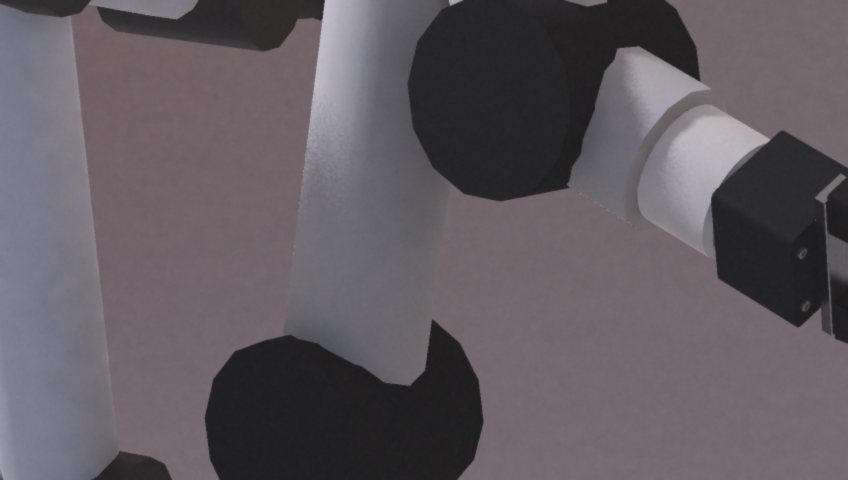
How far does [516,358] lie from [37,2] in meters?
1.090

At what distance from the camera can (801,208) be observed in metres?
1.547

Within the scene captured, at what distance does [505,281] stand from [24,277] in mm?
1235

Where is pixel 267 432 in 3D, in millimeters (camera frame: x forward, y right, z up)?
(1716, -71, -88)

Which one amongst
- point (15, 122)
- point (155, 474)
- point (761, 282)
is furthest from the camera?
point (155, 474)

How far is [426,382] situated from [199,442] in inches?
28.00

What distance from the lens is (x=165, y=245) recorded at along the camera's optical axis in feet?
9.810

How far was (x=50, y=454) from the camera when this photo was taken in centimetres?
177.0

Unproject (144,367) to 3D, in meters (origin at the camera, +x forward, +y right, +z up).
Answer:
(2.606, -0.194, -0.088)

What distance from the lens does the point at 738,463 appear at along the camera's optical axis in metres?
2.454

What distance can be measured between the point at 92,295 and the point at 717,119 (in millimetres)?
332

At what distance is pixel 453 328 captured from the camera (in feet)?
9.099

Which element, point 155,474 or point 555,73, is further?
point 155,474

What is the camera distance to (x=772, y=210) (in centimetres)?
154.8

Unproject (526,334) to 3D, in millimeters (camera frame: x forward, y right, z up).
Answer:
(2769, 76, -70)

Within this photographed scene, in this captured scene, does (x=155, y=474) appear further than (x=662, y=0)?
Yes

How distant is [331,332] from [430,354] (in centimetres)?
6.0

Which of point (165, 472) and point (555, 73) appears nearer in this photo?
point (555, 73)

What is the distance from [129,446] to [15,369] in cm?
65.7

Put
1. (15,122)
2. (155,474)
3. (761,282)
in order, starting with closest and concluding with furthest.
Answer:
(761,282) → (15,122) → (155,474)

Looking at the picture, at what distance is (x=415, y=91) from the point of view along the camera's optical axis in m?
1.635

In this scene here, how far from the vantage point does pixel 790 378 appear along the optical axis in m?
2.686

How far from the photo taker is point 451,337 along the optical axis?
176.3 cm
